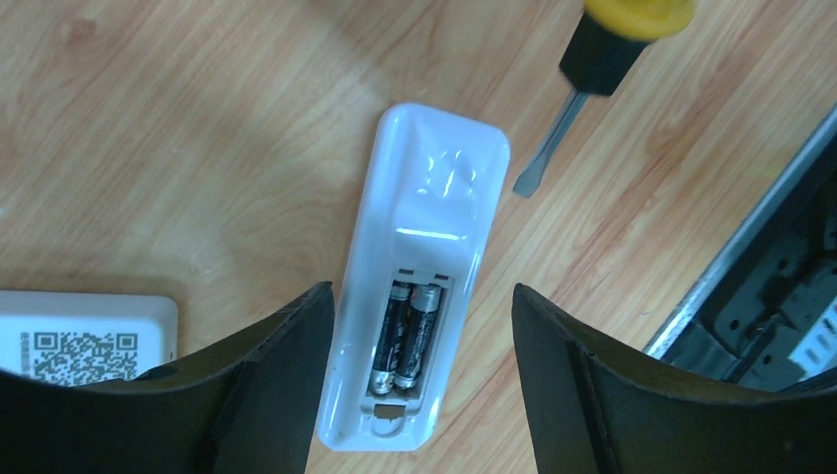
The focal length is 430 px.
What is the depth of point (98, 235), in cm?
13.6
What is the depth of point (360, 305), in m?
0.147
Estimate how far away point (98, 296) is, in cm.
13.4
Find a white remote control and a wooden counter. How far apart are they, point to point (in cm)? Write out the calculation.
White remote control: at (438, 188), depth ~ 14.5 cm
Wooden counter: at (148, 148), depth ~ 13.4 cm
Gap across the image ~ 9.3 cm
Depth gap = 14.5 - 13.4 = 1.1 cm
Straight-line distance = sqrt(gap across the image**2 + depth gap**2) = sqrt(9.3**2 + 1.1**2) = 9.4 cm
